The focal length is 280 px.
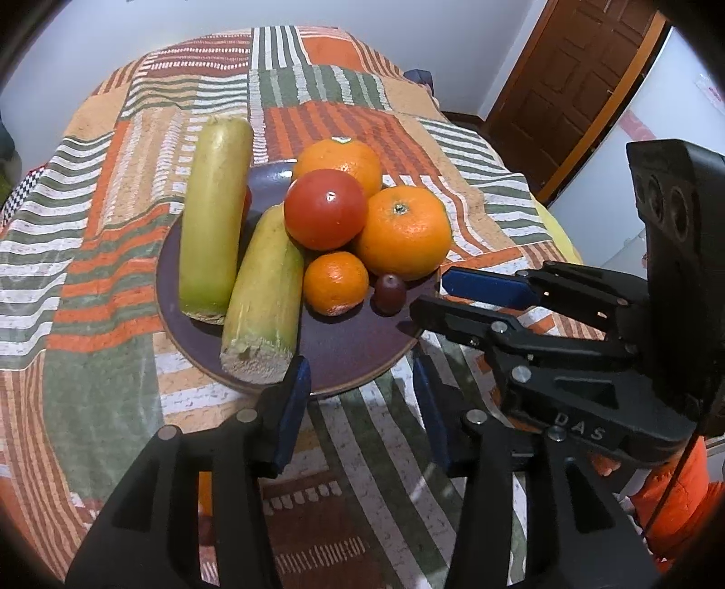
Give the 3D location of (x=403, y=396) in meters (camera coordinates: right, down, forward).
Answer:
(0.023, 0.059, 0.150)

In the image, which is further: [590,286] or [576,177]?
[576,177]

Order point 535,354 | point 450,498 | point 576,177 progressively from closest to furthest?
point 535,354 < point 450,498 < point 576,177

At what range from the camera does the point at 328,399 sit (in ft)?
0.462

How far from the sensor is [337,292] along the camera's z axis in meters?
0.146

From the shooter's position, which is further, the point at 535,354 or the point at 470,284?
the point at 470,284

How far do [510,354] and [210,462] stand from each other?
0.109 m

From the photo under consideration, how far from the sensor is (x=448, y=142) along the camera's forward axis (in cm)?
32.3

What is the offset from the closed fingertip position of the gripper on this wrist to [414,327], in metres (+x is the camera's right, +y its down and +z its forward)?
(0.029, -0.015, 0.026)

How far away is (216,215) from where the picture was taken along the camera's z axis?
0.121 m

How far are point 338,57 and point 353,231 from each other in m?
0.470

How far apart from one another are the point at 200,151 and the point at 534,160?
6.731 feet

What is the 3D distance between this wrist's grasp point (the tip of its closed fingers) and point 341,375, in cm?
1.4

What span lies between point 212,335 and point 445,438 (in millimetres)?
131

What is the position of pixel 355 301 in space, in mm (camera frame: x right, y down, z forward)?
(-4, 5, 152)

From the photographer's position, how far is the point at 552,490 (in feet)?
0.138

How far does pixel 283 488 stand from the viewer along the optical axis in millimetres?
109

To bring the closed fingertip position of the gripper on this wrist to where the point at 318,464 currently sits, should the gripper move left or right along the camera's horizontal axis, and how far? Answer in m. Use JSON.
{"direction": "left", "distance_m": 0.023}

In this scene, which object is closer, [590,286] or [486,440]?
[486,440]

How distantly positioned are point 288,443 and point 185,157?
0.264 m

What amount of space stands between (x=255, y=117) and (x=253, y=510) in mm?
356

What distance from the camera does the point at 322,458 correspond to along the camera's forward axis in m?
0.122

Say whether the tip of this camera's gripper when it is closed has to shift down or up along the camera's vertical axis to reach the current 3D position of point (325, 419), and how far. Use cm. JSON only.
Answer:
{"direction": "down", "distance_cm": 3.2}

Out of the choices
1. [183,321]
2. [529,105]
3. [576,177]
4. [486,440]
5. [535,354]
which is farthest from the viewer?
[529,105]

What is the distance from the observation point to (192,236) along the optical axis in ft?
0.387

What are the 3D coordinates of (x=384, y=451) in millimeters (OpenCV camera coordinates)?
(11, 82, 127)

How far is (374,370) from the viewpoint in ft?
0.452
